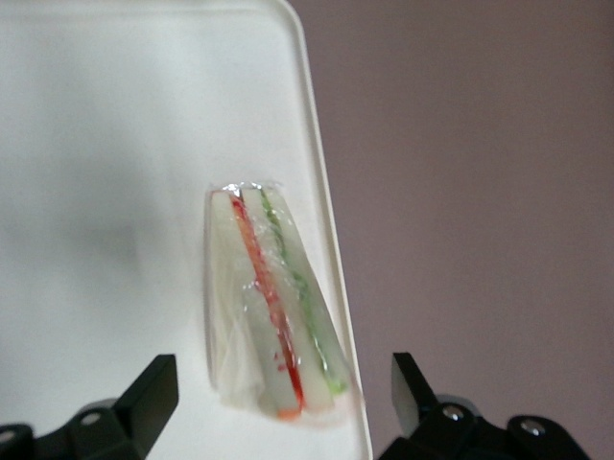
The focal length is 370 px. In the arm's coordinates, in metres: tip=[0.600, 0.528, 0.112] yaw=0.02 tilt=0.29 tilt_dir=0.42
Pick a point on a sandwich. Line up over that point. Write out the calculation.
Sandwich: at (273, 306)
Where the gripper would land: (265, 317)
Error right in the picture ≈ 0.005 m
Error up in the picture ≈ 0.006 m
Picture right, in the arm's axes = (cos(yaw), sin(yaw)) = (cos(0.02), sin(0.02)) = (1.000, 0.020)
Picture up, in the arm's axes = (-sin(yaw), cos(yaw)) = (-0.020, 1.000)
Move = error right × picture right + error up × picture up = 0.005 × (1.000, 0.020) + 0.006 × (-0.020, 1.000) = (0.005, 0.006) m
Goal = tip + move = (0.600, 0.528) + (0.005, 0.006) = (0.605, 0.534) m
Distance to move = √(0.005² + 0.006²) = 0.008 m
Lined up already (within 0.02 m)? 0.008 < 0.02, so yes
